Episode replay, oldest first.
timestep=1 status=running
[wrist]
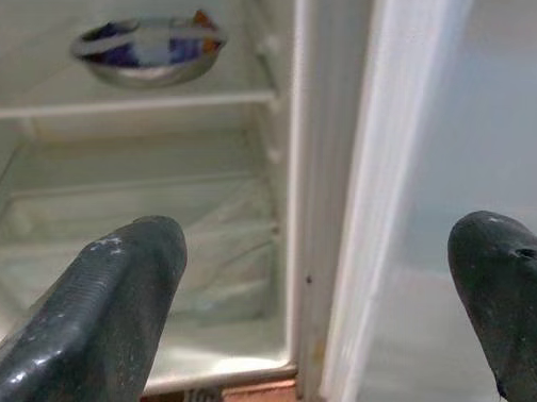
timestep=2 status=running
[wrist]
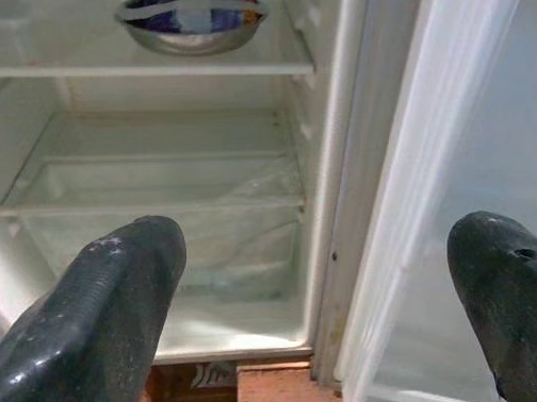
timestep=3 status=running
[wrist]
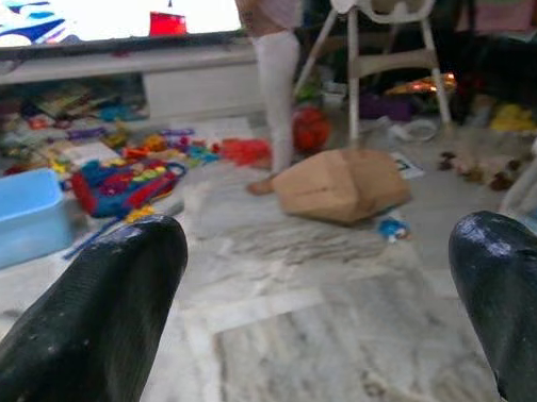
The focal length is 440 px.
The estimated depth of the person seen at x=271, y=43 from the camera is 139.0 cm.
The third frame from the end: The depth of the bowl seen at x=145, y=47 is 46.9 cm.
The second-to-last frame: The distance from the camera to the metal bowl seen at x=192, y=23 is 46.5 cm.
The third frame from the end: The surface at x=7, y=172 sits 65.2 cm from the camera.
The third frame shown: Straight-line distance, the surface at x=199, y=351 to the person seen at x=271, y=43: 94.2 cm.
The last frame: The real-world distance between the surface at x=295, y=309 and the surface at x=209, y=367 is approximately 27.1 cm.
